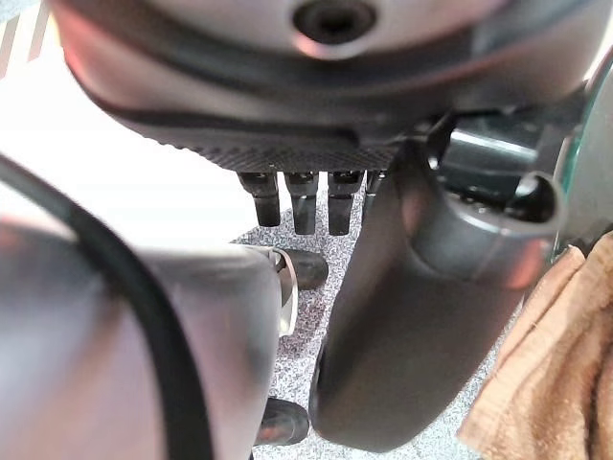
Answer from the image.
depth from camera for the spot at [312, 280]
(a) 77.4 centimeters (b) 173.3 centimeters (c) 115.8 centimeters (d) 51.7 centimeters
d
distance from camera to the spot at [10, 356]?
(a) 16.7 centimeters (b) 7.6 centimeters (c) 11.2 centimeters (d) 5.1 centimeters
b
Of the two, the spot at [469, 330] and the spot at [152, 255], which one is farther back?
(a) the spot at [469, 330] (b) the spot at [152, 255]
b
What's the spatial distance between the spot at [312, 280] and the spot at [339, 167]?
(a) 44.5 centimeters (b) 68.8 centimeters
a
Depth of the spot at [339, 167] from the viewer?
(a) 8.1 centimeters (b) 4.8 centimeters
a
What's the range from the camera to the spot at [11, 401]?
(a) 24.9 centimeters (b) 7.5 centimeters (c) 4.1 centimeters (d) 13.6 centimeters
b
